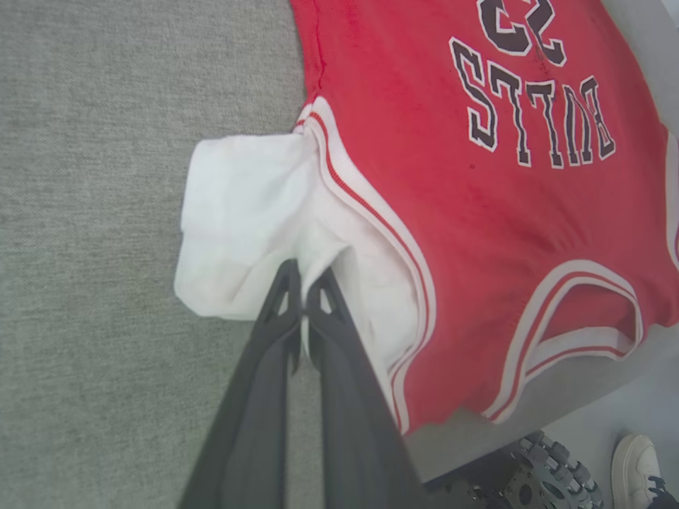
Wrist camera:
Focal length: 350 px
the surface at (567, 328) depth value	0.222 m
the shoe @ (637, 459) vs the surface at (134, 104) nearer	the surface at (134, 104)
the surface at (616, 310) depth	0.238 m
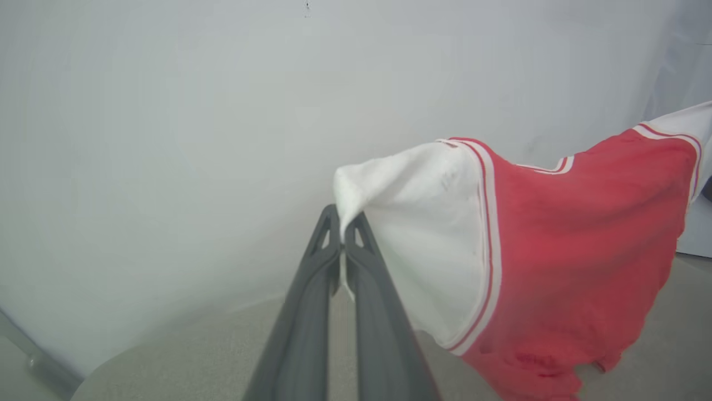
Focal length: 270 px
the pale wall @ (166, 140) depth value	0.500 m
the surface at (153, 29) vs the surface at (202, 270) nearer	the surface at (153, 29)
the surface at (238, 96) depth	0.509 m
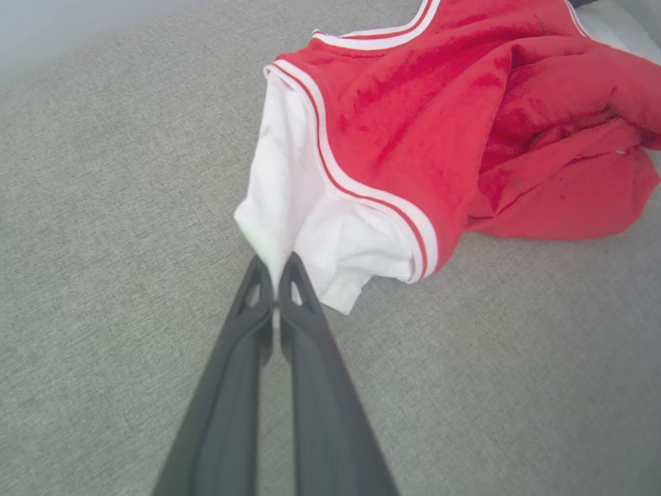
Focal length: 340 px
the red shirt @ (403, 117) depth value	0.213 m
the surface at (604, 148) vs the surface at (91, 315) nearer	the surface at (91, 315)
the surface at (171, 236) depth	0.186 m
